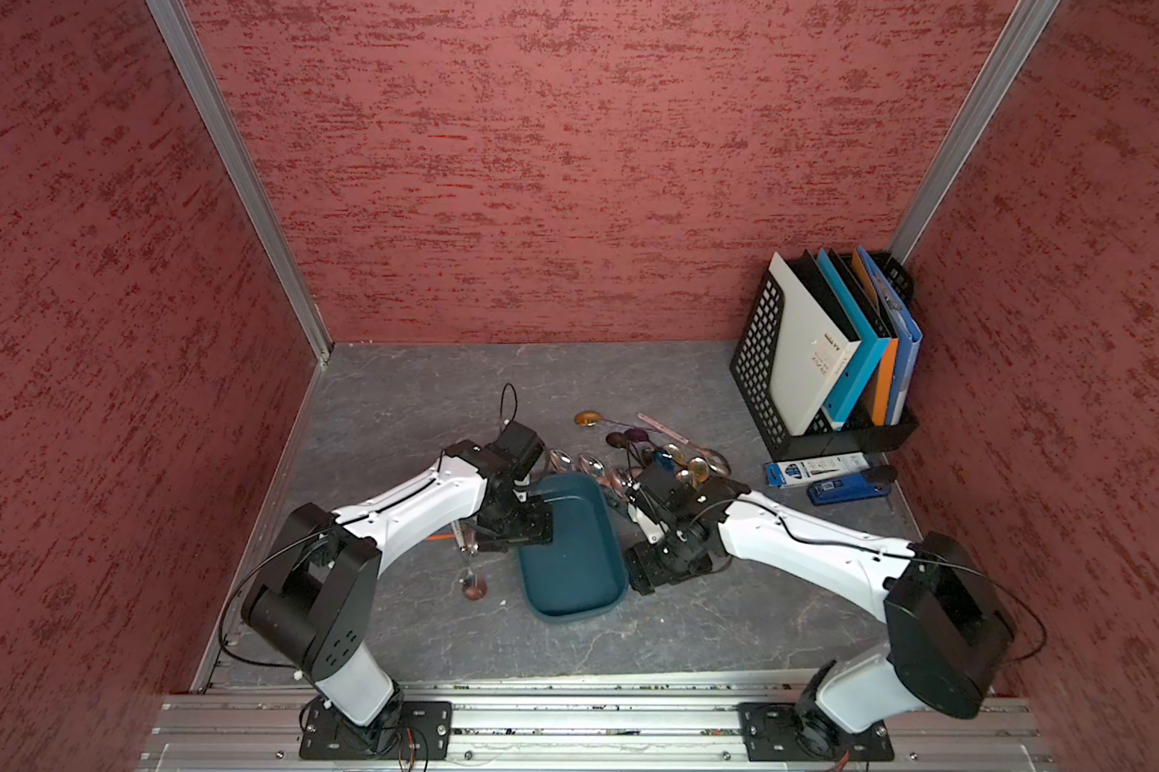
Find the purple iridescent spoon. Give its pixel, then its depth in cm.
(632, 435), 107.7 cm
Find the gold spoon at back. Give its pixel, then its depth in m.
(591, 418), 1.113 m
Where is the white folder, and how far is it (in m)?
(811, 347), 0.872 m
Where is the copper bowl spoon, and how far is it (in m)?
(475, 587), 0.865 m
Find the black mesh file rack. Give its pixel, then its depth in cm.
(759, 366), 106.7 cm
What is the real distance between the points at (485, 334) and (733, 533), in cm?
81.0
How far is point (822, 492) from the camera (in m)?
0.969
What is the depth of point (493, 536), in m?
0.789
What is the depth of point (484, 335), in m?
1.250
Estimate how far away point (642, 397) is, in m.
1.148
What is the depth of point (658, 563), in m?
0.757
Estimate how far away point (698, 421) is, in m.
1.111
